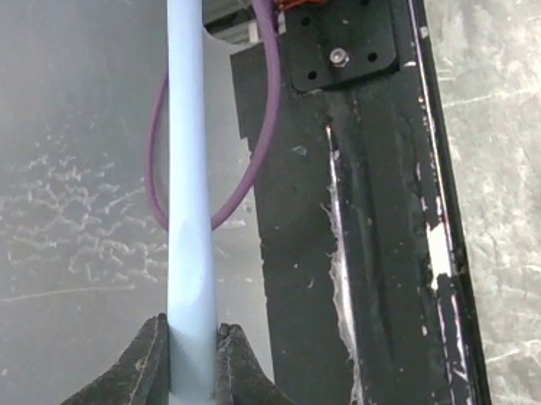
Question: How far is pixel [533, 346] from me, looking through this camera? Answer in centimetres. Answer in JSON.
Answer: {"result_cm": 34.5}

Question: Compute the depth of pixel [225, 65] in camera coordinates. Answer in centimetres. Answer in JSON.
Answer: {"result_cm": 46.3}

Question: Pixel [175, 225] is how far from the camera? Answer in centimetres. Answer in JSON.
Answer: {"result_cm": 12.8}

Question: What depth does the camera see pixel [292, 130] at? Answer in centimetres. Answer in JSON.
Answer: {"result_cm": 42.9}

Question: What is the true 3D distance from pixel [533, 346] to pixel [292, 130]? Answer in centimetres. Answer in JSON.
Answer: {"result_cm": 19.8}

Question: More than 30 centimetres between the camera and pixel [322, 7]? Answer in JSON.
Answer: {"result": true}

